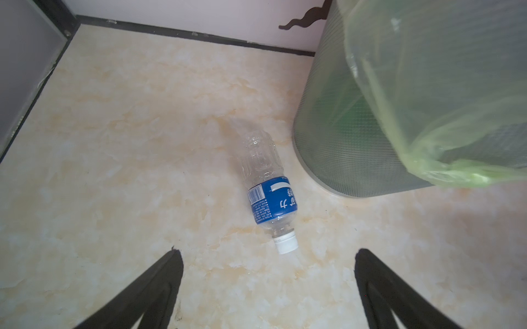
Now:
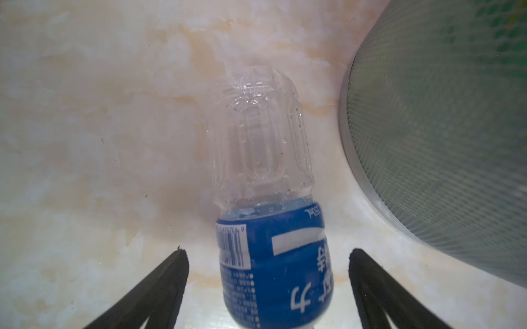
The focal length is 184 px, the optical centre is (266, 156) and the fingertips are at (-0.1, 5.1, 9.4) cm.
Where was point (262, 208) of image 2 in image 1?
[265, 178]
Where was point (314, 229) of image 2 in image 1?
[284, 182]
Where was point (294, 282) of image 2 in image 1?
[280, 199]
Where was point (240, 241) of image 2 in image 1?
[259, 190]
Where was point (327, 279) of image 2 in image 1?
[293, 200]
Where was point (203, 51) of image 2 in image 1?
[225, 125]
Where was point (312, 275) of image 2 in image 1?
[286, 196]
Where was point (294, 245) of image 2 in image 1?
[278, 187]
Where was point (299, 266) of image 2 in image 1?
[281, 193]
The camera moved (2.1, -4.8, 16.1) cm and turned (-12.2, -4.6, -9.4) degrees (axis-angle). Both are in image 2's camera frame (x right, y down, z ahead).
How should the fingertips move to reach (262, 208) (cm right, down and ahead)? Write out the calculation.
In image 1: (265, 178)
Lens distortion: small
Without the rotation = (265, 178) rotated by (12.2, 4.6, 9.4) degrees = (279, 140)
Shift in y = 140 - 208 = -68 px
Pixels from centre = 140 - 156 = -16 px
Depth = (focal length × move down - pixels from centre × move ahead) / shift = (184 × (-4.8) - (-16) × 16.1) / (-68) = (-883.2 - (-257.6)) / (-68) = -625.6 / (-68) = 9.2 cm
Right of the camera ≈ -0.2 cm
Down from the camera ≈ 2.4 cm
From the fingertips = (right, down, depth) - fingertips = (-0.2, 2.4, 9.2) - (-0.1, 5.1, 9.4) = (-0.1, -2.7, -0.2) cm
Is that point where the fingertips would close? no
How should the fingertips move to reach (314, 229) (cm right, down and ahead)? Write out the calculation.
In image 1: (284, 182)
Lens distortion: small
Without the rotation = (284, 182) rotated by (12.2, 4.6, 9.4) degrees = (298, 147)
Shift in y = 147 - 229 = -82 px
Pixels from centre = 147 - 156 = -9 px
Depth = (focal length × move down - pixels from centre × move ahead) / shift = (184 × (-4.8) - (-9) × 16.1) / (-82) = (-883.2 - (-144.9)) / (-82) = -738.3 / (-82) = 9.0 cm
Right of the camera ≈ 2.3 cm
Down from the camera ≈ 3.3 cm
From the fingertips = (right, down, depth) - fingertips = (2.3, 3.3, 9.0) - (-0.1, 5.1, 9.4) = (2.4, -1.8, -0.4) cm
Is that point where the fingertips would close? maybe
